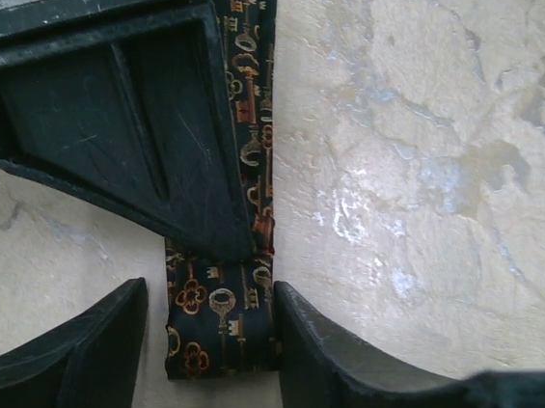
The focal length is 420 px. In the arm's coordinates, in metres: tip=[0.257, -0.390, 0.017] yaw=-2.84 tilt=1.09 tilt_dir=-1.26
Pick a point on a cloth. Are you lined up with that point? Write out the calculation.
Cloth: pixel (222, 340)
Where the gripper would land if it went straight down: (208, 290)
Error right in the image ≈ 0.005 m
Error up in the image ≈ -0.016 m
Image right, in the arm's axes = (cos(yaw), sin(yaw)) = (cos(-2.84), sin(-2.84)) = (-0.955, -0.297)
Image up, in the arm's axes = (-sin(yaw), cos(yaw)) = (0.297, -0.955)
Move = error right × image right + error up × image up = 0.005 × (-0.955, -0.297) + (-0.016) × (0.297, -0.955) = (-0.010, 0.014) m
Target = tip + move = (0.257, -0.390) + (-0.010, 0.014) = (0.247, -0.376) m
Length of the move = √((-0.010)² + 0.014²) = 0.017 m
Lined up (within 0.02 m)? 0.017 < 0.02, so yes
